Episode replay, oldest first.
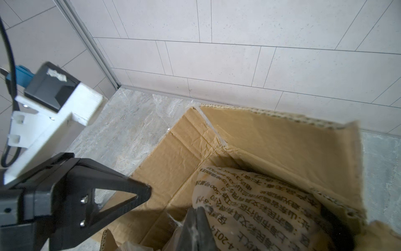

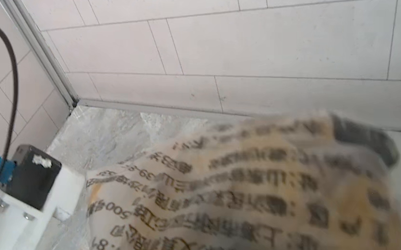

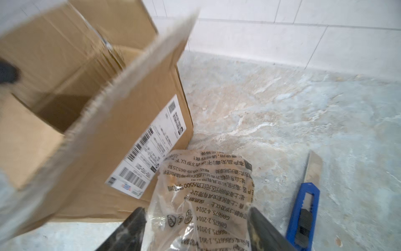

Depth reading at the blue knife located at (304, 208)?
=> Estimated at 200 mm.
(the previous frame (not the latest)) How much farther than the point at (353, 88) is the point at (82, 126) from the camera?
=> Roughly 157 mm.
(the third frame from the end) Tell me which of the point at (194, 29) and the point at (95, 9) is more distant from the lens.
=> My answer is the point at (95, 9).
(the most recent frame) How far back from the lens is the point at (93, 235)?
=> 243 mm, roughly.
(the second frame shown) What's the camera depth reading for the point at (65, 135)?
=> Maybe 719 mm.
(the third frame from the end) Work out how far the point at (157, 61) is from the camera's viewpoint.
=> The point at (157, 61) sits about 536 mm away.
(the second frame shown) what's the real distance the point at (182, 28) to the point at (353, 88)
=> They're about 264 mm apart.
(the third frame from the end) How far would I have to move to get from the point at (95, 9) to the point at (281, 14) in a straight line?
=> I get 556 mm.
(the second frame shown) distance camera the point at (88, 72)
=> 740 mm from the camera.
